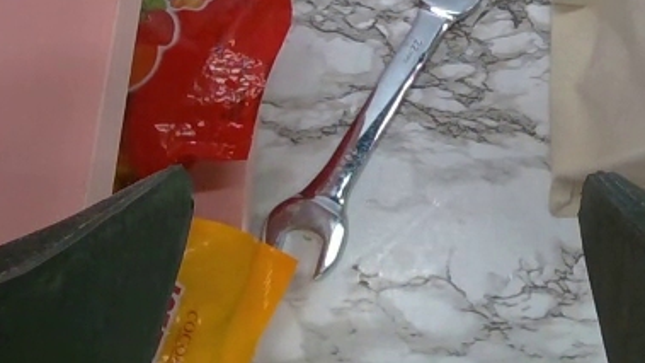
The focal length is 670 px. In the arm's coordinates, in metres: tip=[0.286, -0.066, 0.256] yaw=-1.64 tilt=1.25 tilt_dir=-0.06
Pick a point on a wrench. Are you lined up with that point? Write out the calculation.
Wrench: pixel (315, 212)
Going straight down, the gripper lands at: (423, 297)
Error right in the image ≈ -0.063 m
Error up in the image ≈ 0.049 m
Image right, in the arm's axes = (cos(yaw), sin(yaw)) = (cos(-1.64), sin(-1.64)) = (-0.069, -0.998)
Image up, in the arm's axes = (-sin(yaw), cos(yaw)) = (0.998, -0.069)
Move = error right * image right + error up * image up = -0.063 * (-0.069, -0.998) + 0.049 * (0.998, -0.069) = (0.053, 0.059) m
New position = tip + move = (0.286, -0.066) + (0.053, 0.059) = (0.339, -0.007) m
Length of the move = sqrt(0.053^2 + 0.059^2) = 0.079 m
Lined up (within 0.02 m)? 0.079 >= 0.02, so no
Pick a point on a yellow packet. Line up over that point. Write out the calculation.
Yellow packet: pixel (232, 276)
Going straight down, the gripper lands at: (423, 297)
Error right in the image ≈ -0.088 m
Error up in the image ≈ 0.004 m
Image right, in the arm's axes = (cos(yaw), sin(yaw)) = (cos(-1.64), sin(-1.64)) = (-0.069, -0.998)
Image up, in the arm's axes = (-sin(yaw), cos(yaw)) = (0.998, -0.069)
Move = error right * image right + error up * image up = -0.088 * (-0.069, -0.998) + 0.004 * (0.998, -0.069) = (0.010, 0.088) m
New position = tip + move = (0.286, -0.066) + (0.010, 0.088) = (0.296, 0.022) m
Length of the move = sqrt(0.010^2 + 0.088^2) = 0.089 m
Lined up already (within 0.02 m)? 0.089 >= 0.02, so no
